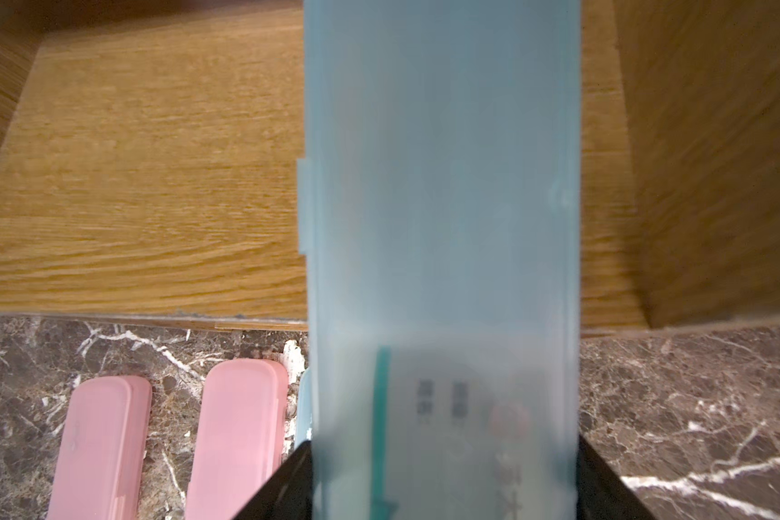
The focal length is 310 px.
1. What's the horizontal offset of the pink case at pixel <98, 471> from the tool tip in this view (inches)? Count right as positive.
-11.9
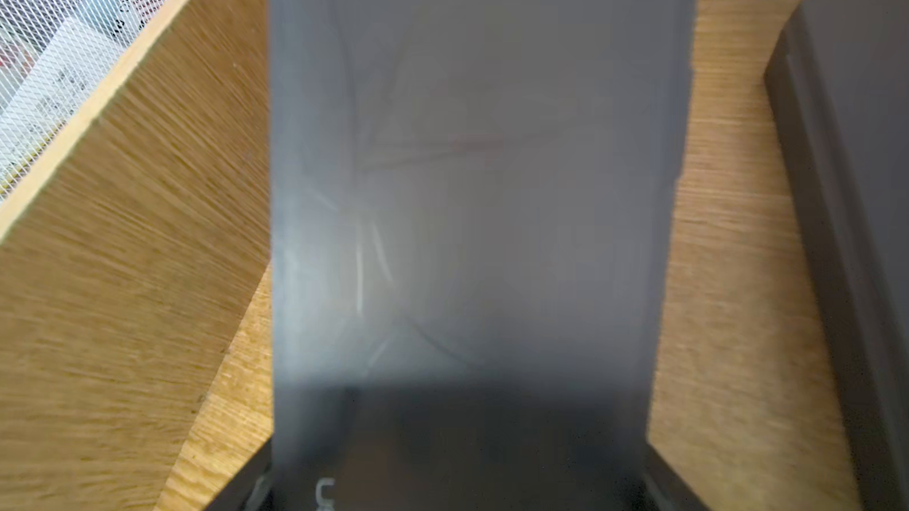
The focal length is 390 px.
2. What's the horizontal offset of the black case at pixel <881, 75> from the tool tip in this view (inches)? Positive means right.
+4.9
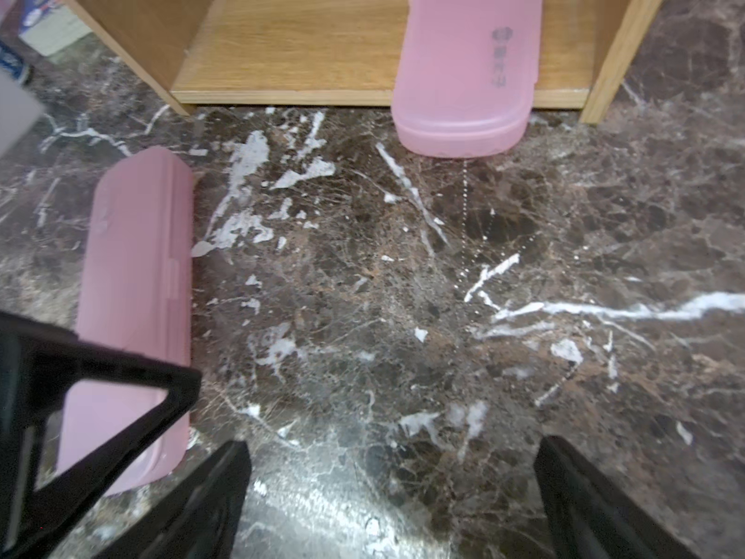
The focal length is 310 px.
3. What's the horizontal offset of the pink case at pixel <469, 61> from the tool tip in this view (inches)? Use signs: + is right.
+1.7
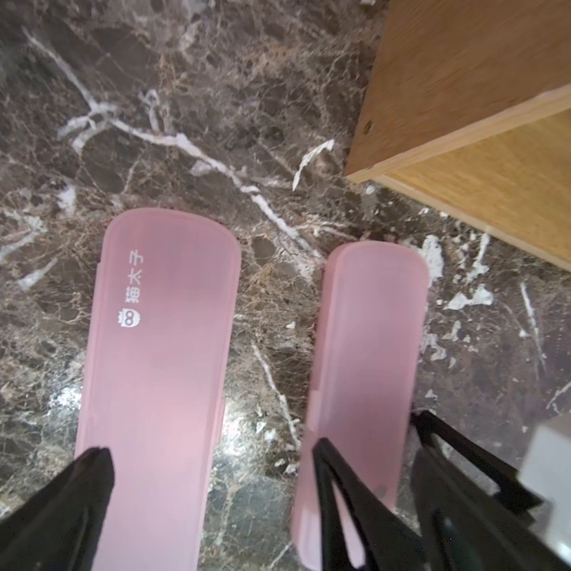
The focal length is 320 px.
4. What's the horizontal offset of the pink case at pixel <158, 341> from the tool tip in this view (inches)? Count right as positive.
-2.2
